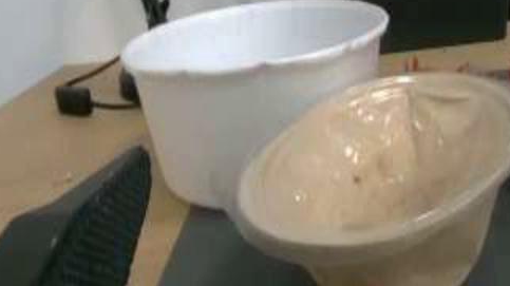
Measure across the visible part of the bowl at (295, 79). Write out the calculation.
Actual size: about 17.4 cm
Edge pixels: (149, 130), (378, 51)
Apparent size = sqrt((378 - 149)^2 + (130 - 51)^2) = 242 px
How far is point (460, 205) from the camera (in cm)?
21.1
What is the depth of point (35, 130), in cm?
59.3
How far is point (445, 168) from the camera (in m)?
0.32
